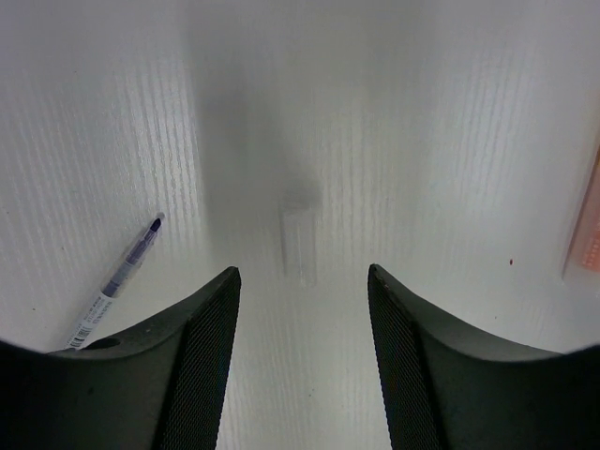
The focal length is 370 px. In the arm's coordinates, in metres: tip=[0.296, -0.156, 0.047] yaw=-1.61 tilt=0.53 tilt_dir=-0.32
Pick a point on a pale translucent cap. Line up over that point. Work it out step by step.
Pale translucent cap: pixel (300, 247)
Where the gripper would land: (289, 235)
Offset right in the image ≈ 0.005 m
Offset up in the image ≈ -0.008 m
Image right, in the arm's axes = (cos(yaw), sin(yaw)) = (cos(-1.61), sin(-1.61)) = (-0.039, -0.999)
Image up, in the arm's axes = (-sin(yaw), cos(yaw)) = (0.999, -0.039)
Move = offset right × image right + offset up × image up = 0.005 × (-0.039, -0.999) + (-0.008) × (0.999, -0.039) = (-0.008, -0.005) m
Target = tip + move = (0.296, -0.156) + (-0.008, -0.005) = (0.288, -0.161) m
Distance to move = √((-0.008)² + (-0.005)²) = 0.009 m
Lined up already (within 0.02 m)? 0.009 < 0.02, so yes
